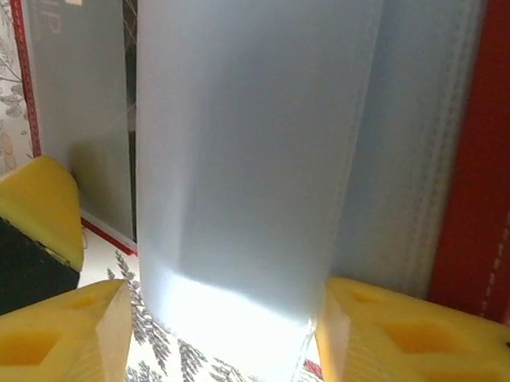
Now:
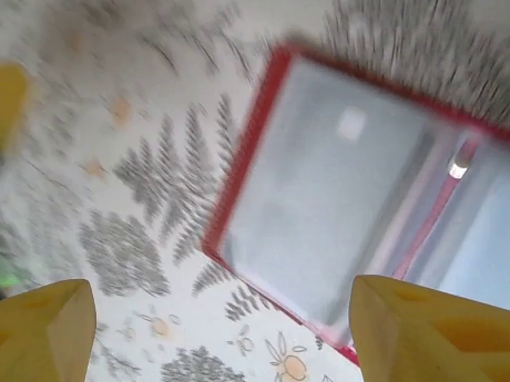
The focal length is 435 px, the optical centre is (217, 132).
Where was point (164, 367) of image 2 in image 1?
out of view
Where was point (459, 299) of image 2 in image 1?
on the gripper
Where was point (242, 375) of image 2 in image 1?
out of view
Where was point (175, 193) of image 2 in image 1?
hidden
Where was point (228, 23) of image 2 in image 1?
hidden
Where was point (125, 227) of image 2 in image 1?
[138, 375]
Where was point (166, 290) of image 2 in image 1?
out of view
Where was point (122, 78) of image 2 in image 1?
hidden
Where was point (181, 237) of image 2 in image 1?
out of view
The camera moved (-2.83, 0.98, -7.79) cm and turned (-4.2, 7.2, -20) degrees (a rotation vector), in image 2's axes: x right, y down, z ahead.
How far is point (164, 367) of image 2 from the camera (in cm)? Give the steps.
In image 1: out of view, so can't triangulate
Depth by eye ≈ 23.4 cm
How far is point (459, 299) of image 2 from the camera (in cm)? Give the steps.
In image 1: it moves with the camera, so can't triangulate
Depth by eye ≈ 7.7 cm
